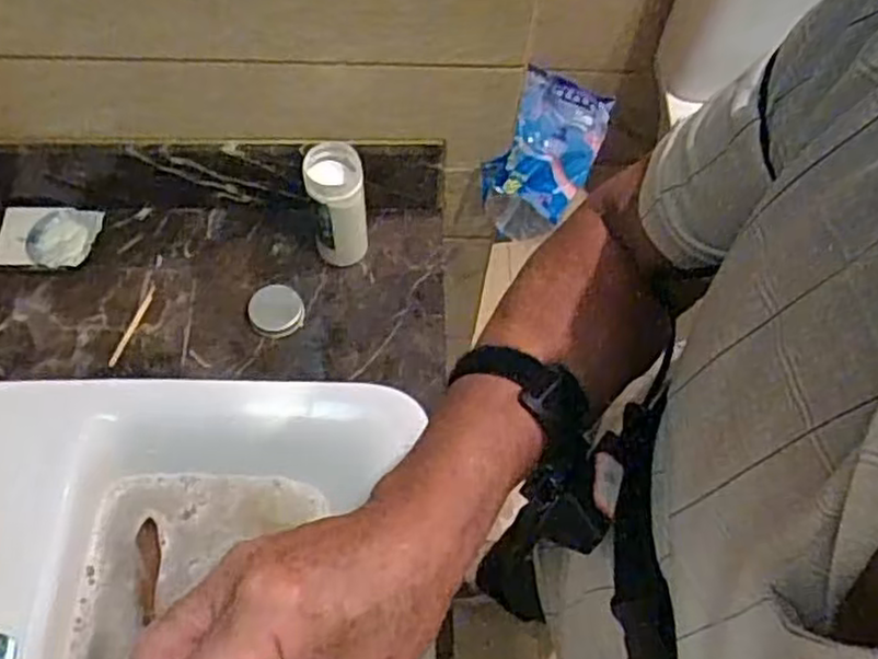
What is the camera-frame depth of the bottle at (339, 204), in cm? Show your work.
Opposite edges: (329, 141), (343, 267)
Actual span across the view: about 13.4 cm
Span in the image = sqrt((343 - 329)^2 + (267 - 141)^2) = 127 px
Focal length: about 780 px
Distance = focal length * actual span / span in the image = 780 * 13.4 / 127 = 82.3 cm
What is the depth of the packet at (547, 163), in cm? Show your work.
Opposite edges: (575, 82), (503, 238)
Actual span across the view: about 21.1 cm
Span in the image = sqrt((575 - 503)^2 + (238 - 82)^2) = 172 px
Distance = focal length * actual span / span in the image = 780 * 21.1 / 172 = 95.7 cm
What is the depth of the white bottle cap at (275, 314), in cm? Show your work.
Opposite edges: (246, 311), (305, 311)
Actual span across the view: about 6.4 cm
Span in the image = 305 - 246 = 59 px
Distance = focal length * actual span / span in the image = 780 * 6.4 / 59 = 84.6 cm
